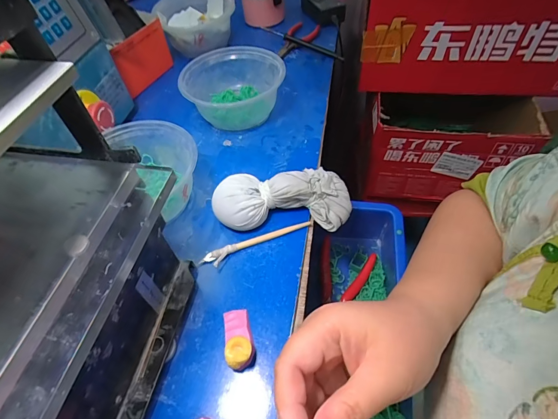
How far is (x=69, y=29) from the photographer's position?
352 mm

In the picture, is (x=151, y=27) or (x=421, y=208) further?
(x=421, y=208)

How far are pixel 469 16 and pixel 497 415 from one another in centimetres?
54.3

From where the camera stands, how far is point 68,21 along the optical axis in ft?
1.148

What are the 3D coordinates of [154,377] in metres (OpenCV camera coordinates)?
(-0.095, 0.129, 0.254)

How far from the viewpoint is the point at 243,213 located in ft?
1.061

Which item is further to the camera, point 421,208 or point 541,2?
point 421,208

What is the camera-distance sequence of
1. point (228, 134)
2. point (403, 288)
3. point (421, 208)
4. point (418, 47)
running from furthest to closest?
point (421, 208), point (418, 47), point (228, 134), point (403, 288)

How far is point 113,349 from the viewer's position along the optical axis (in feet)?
0.738

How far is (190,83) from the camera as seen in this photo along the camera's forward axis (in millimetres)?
444

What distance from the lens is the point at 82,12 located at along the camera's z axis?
366 millimetres

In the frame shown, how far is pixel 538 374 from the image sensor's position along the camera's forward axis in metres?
0.177

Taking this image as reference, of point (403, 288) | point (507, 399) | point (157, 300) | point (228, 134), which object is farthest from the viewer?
point (228, 134)

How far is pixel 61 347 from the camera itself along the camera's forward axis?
0.434ft

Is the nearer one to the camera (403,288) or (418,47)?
(403,288)

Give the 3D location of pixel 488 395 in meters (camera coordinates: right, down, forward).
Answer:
(0.122, 0.109, 0.193)

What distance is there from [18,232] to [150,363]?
143 mm

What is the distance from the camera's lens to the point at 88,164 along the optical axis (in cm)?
20.3

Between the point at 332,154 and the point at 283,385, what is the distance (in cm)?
92.9

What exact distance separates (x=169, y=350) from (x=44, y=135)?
0.826 feet

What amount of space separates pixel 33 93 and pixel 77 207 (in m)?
0.066

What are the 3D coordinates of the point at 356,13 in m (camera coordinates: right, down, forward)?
(0.176, -0.449, 0.754)

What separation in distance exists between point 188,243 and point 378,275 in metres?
0.256
